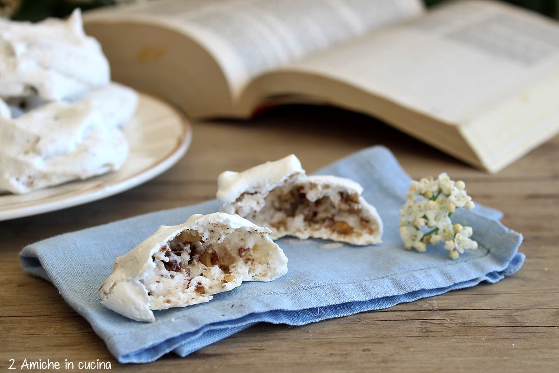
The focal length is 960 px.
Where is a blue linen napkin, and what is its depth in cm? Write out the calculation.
Position in the image: (285, 295)
Edge pixels: (23, 268), (520, 240)
Apparent size = √((520 − 23)² + (268 − 240)²) = 498 px
Real size ≈ 19.3 cm
Depth = focal length × real size / apparent size = 960 × 19.3 / 498 = 37.2 cm
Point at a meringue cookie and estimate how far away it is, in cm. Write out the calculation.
Position in the image: (191, 264)
Edge pixels: (100, 293), (271, 241)
Apparent size = √((271 − 100)² + (293 − 241)²) = 179 px
Real size ≈ 6.5 cm
Depth = focal length × real size / apparent size = 960 × 6.5 / 179 = 34.9 cm
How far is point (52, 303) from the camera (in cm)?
36.7
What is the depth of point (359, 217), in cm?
40.0
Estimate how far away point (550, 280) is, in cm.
38.4
